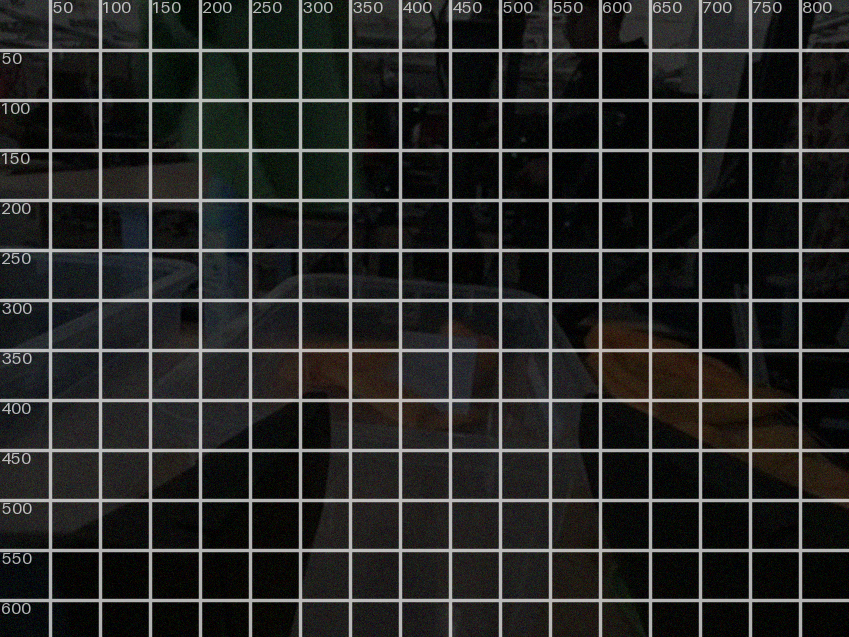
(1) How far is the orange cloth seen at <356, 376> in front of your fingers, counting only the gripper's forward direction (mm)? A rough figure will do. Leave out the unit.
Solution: 284
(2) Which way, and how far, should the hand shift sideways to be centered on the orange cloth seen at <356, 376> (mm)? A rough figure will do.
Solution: left 51
